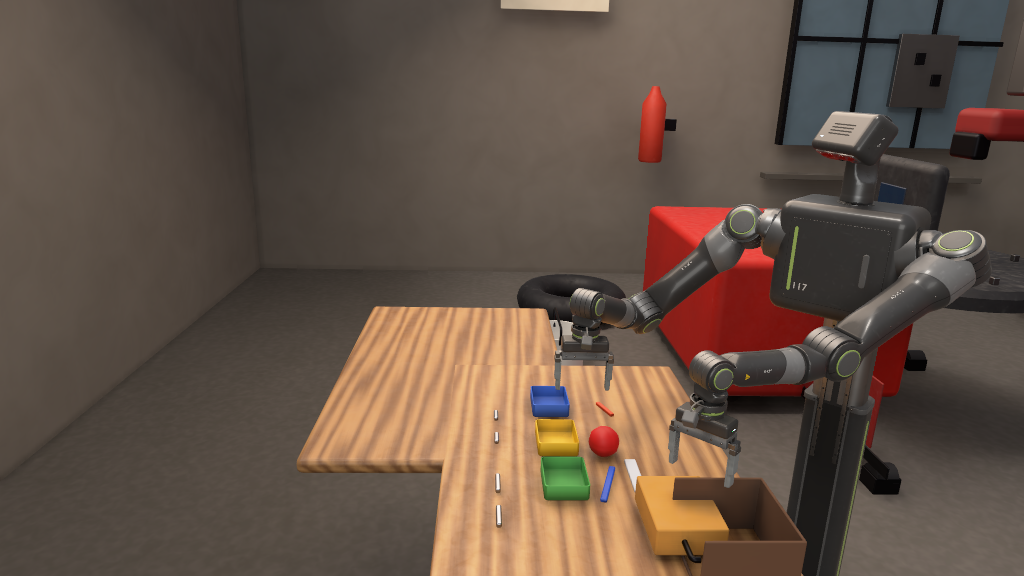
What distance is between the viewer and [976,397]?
13.044 ft

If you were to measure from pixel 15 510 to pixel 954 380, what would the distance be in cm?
503.9

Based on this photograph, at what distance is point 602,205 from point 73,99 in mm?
4156

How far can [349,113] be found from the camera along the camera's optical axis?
587.0 cm

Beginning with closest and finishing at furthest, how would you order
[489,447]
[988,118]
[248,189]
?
1. [489,447]
2. [988,118]
3. [248,189]

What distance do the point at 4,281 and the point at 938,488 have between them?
4.270 m

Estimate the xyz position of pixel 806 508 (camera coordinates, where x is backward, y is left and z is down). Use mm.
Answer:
(-1917, -845, 632)

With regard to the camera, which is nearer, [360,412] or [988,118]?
[360,412]

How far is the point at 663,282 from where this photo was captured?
1.761 metres

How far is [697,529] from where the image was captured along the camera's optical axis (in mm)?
1265

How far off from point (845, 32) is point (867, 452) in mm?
4131

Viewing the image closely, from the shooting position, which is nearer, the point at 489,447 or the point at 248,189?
the point at 489,447

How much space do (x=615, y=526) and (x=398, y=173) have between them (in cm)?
505.9

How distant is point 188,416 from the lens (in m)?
3.506

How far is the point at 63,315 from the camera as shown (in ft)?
10.937

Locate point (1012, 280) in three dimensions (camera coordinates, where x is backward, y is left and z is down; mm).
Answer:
(-3106, -2326, -35)

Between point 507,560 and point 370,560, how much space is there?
1.420m

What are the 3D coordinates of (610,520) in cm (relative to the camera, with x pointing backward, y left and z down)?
(-139.6, -20.6, 48.6)

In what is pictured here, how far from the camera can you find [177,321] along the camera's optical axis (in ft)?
15.019

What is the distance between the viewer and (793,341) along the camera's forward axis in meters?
3.557

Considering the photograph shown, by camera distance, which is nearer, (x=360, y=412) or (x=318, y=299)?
(x=360, y=412)

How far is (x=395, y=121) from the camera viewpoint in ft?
19.370

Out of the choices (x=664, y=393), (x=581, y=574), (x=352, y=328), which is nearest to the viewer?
(x=581, y=574)
